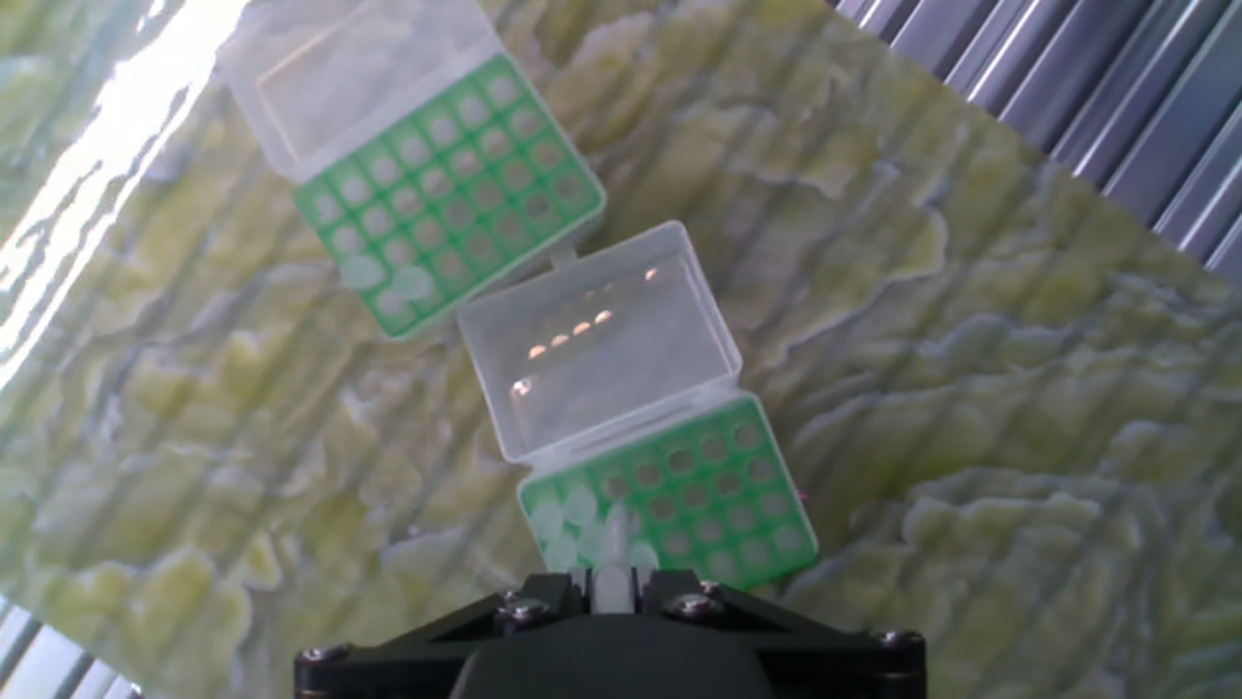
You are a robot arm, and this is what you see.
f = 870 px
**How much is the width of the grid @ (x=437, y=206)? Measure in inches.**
Best guess: 3.3 in.

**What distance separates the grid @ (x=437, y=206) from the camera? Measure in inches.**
I'd estimate 16.1 in.

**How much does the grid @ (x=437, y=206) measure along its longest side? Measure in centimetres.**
around 12.0 cm

